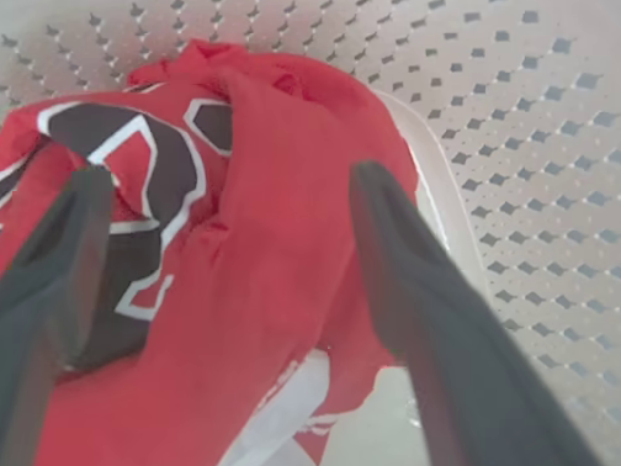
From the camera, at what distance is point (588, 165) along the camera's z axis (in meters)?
0.24

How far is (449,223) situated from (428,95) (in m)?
0.07

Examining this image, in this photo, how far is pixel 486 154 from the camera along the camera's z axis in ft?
0.92

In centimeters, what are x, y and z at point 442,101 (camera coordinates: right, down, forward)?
(5.8, -5.8, 27.1)

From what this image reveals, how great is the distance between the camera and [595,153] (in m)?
0.23

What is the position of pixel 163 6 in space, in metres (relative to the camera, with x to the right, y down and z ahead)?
(-0.042, -0.065, 0.166)

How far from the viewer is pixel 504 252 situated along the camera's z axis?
0.973 feet

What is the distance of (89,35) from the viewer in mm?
167

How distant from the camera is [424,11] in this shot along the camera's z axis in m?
0.21

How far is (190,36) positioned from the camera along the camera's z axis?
18.6cm

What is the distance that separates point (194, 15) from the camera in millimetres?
175

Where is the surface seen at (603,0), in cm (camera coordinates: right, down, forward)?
(8.8, -7.0, 18.3)

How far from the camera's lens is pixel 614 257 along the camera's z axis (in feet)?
0.78
